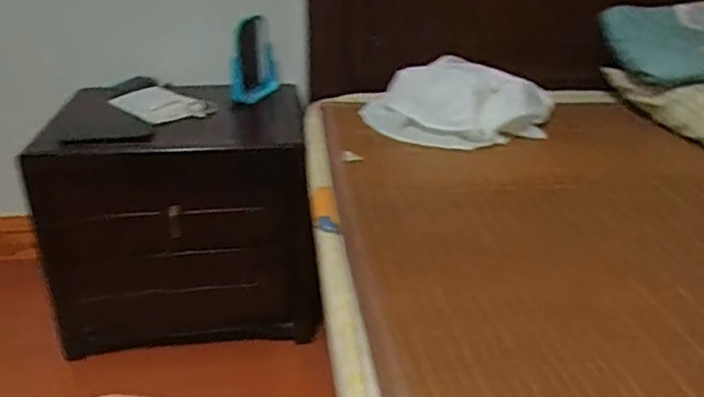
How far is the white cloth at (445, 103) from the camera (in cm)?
115.4
